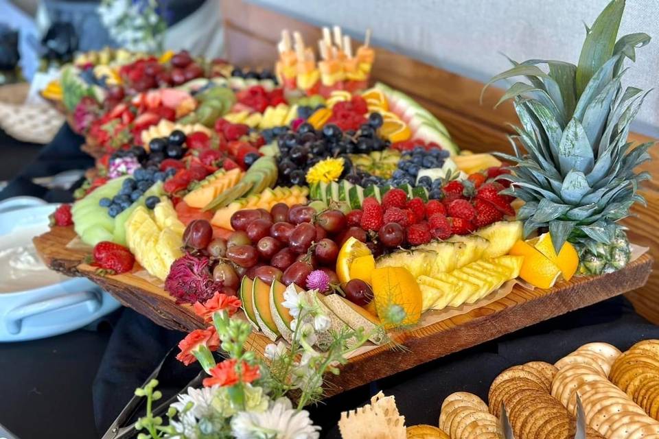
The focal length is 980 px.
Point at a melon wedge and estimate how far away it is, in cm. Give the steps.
Location: (263, 309)
Edge pixels: (256, 278), (273, 341)
Size in the image = √((273 - 256)² + (341 - 278)²) = 65 px
Real size ≈ 7.3 cm
Distance from the camera = focal length · real size / size in the image = 980 · 7.3 / 65 = 110.1 cm
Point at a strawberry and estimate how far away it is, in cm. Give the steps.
Location: (112, 257)
Edge pixels: (93, 250), (132, 265)
Size in the image = √((132 - 93)² + (265 - 250)²) = 42 px
Real size ≈ 5.4 cm
Distance from the camera = focal length · real size / size in the image = 980 · 5.4 / 42 = 126.0 cm
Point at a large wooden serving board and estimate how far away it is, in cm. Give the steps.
Location: (380, 357)
Edge pixels: (49, 265), (640, 285)
Size in the image = √((640 - 49)² + (285 - 265)²) = 591 px
Real size ≈ 71.5 cm
Distance from the camera = focal length · real size / size in the image = 980 · 71.5 / 591 = 118.6 cm
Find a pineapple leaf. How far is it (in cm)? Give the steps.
Location: (575, 149)
Edge pixels: (572, 119), (576, 170)
Size in the image = √((576 - 572)² + (170 - 119)²) = 51 px
Real size ≈ 6.1 cm
Distance from the camera = focal length · real size / size in the image = 980 · 6.1 / 51 = 117.2 cm
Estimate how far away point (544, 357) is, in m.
1.154
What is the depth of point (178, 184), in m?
1.413
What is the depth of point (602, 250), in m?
1.208
